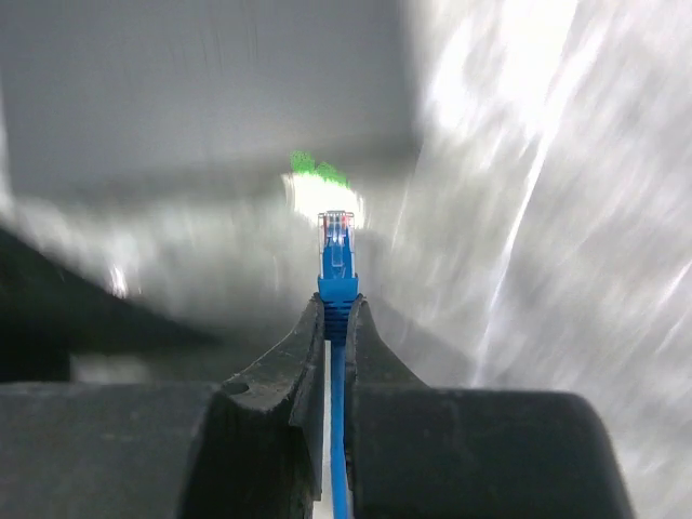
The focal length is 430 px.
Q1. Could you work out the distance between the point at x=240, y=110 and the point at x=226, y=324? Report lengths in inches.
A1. distance from the point at x=240, y=110 to the point at x=226, y=324 is roughly 3.6 inches

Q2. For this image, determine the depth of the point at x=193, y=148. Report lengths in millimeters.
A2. The camera is separated from the point at x=193, y=148 by 182 millimeters.

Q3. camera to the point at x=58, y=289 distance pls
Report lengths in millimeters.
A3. Looking through the camera, the point at x=58, y=289 is about 188 millimeters away.

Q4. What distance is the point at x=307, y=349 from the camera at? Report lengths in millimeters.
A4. Seen from the camera, the point at x=307, y=349 lies at a depth of 97 millimeters.

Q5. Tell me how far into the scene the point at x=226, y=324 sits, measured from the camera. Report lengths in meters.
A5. The camera is separated from the point at x=226, y=324 by 0.181 meters.

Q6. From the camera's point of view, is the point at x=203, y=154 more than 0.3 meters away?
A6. No.

